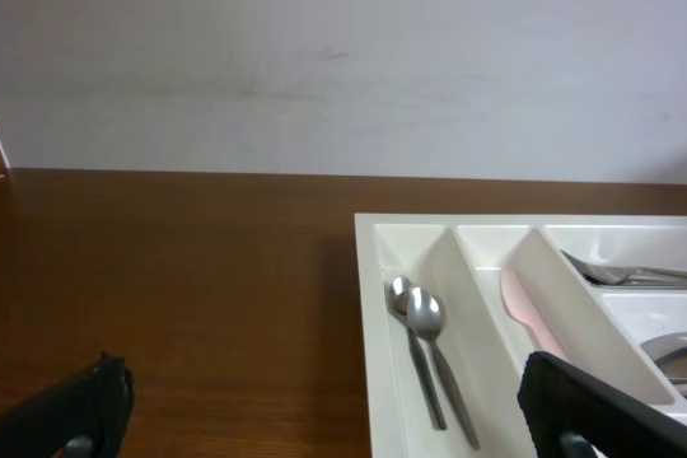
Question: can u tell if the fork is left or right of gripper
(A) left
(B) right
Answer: (B) right

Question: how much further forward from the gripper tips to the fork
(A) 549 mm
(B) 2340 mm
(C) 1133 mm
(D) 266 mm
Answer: (D) 266 mm

